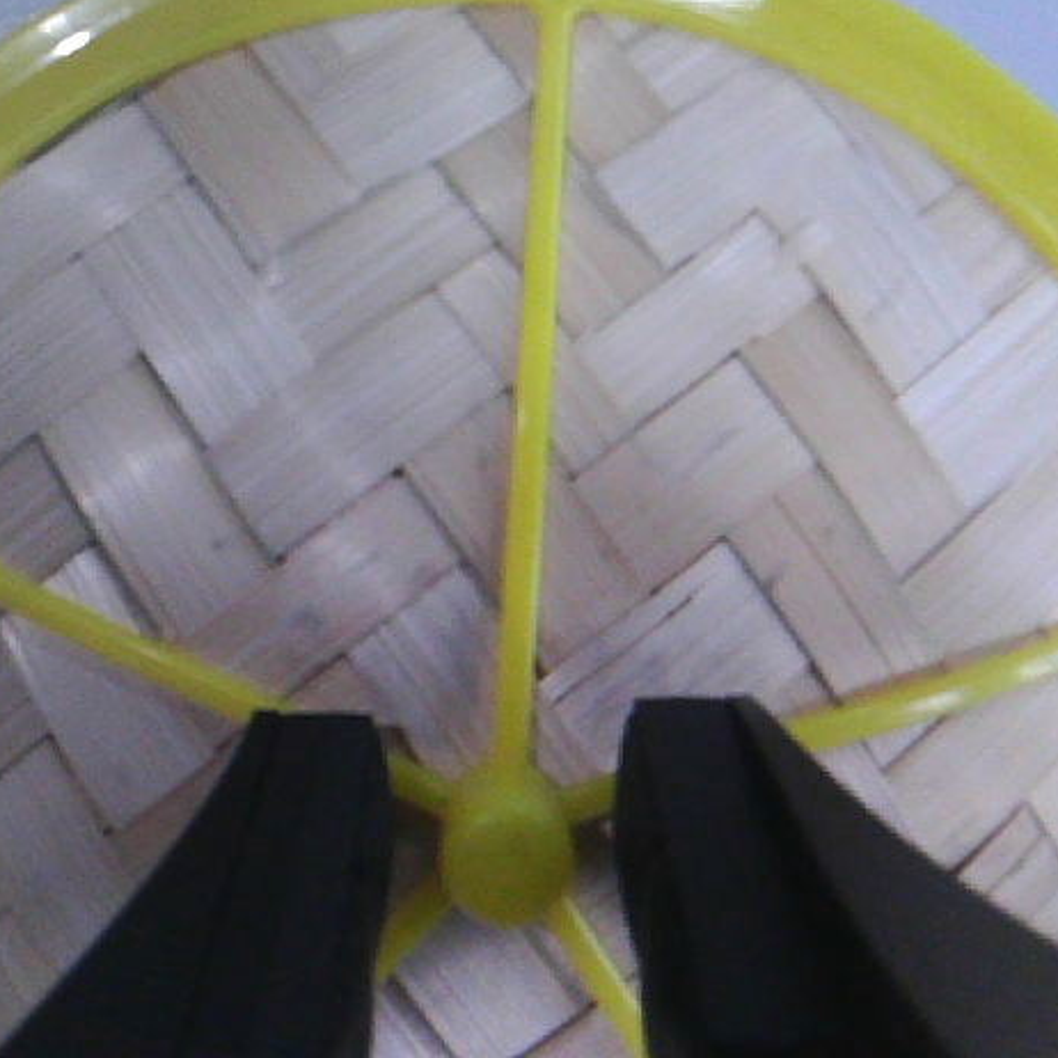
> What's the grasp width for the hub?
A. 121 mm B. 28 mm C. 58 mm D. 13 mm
D.
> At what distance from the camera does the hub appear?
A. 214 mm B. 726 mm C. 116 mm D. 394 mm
C.
